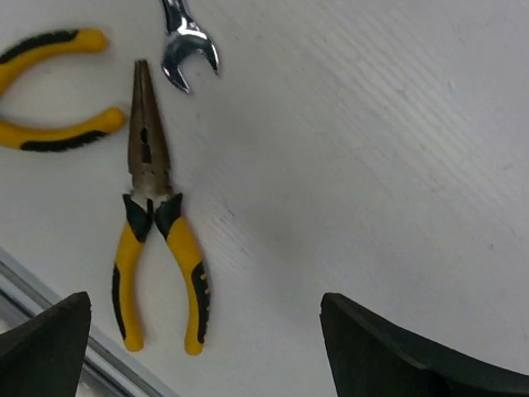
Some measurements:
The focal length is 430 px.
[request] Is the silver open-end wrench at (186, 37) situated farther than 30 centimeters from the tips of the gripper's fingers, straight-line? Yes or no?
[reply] No
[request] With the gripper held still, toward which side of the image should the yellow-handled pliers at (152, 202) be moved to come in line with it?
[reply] Right
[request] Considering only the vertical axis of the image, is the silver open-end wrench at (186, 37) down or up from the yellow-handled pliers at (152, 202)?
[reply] Up
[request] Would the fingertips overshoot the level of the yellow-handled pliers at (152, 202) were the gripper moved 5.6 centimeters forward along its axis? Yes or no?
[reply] No
